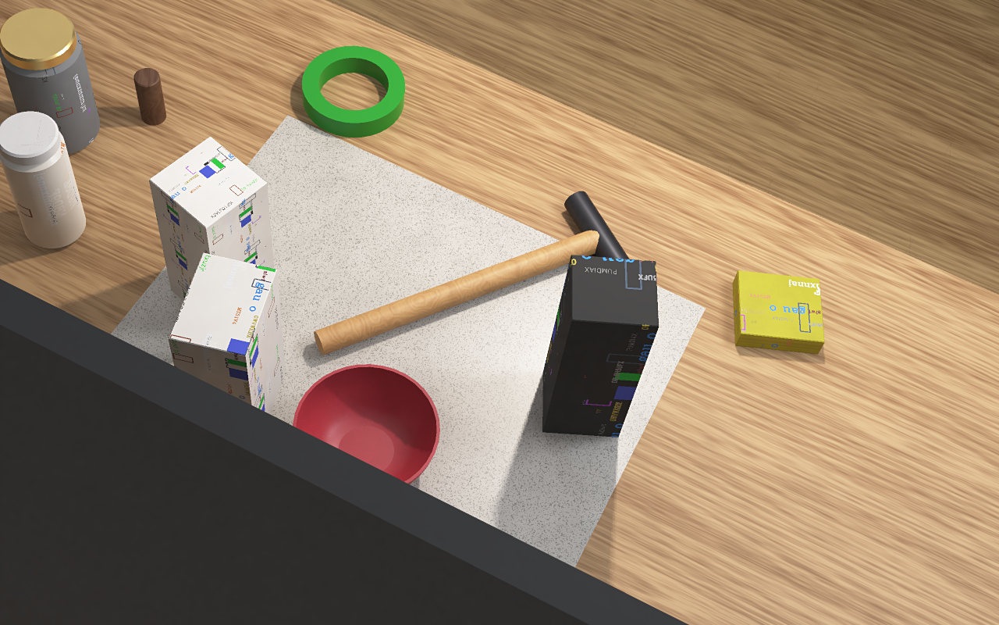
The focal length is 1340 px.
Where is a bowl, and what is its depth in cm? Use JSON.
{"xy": [373, 418], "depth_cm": 126.1}
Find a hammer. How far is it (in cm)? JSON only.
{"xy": [480, 280], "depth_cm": 133.3}
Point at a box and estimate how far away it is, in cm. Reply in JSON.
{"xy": [232, 330], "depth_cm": 110.2}
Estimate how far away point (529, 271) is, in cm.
135.2
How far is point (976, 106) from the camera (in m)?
2.439
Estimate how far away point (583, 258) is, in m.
1.143
